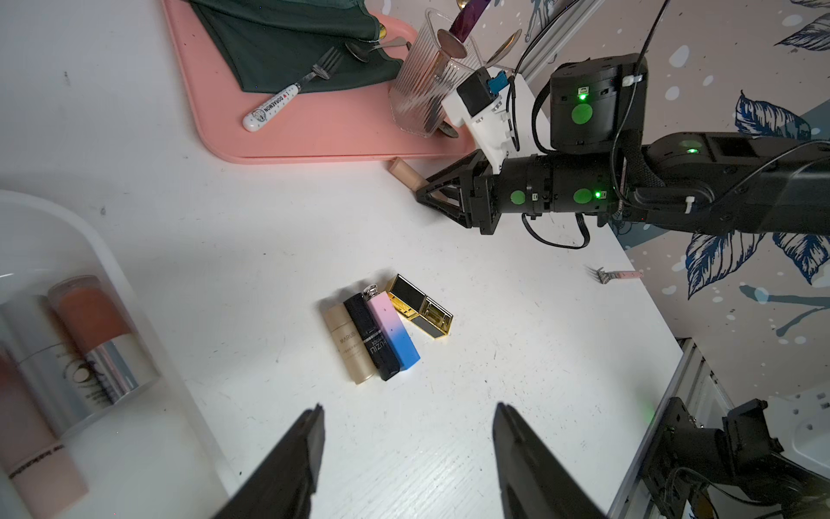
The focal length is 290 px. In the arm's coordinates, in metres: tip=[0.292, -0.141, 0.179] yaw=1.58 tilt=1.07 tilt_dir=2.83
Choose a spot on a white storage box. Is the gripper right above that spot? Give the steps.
White storage box: at (103, 251)
Spot straight below the gripper: (301, 426)
Gap right in the picture ~ -0.127 m
Gap up in the picture ~ 0.074 m
Picture right, in the arm's axes = (cos(yaw), sin(yaw)) = (cos(1.58), sin(1.58)) = (-0.009, 1.000)
Picture up, in the arm's axes = (-sin(yaw), cos(yaw)) = (-1.000, -0.009)
Move = gap right * picture right + gap up * picture up = -0.127 * (-0.009, 1.000) + 0.074 * (-1.000, -0.009) = (-0.073, -0.128) m
Target = tip + move = (0.292, -0.141) + (-0.073, -0.128) = (0.219, -0.269) m
Length of the move = sqrt((-0.073)**2 + (-0.128)**2) = 0.147 m
Lined up (within 0.02 m)? 0.147 >= 0.02, so no
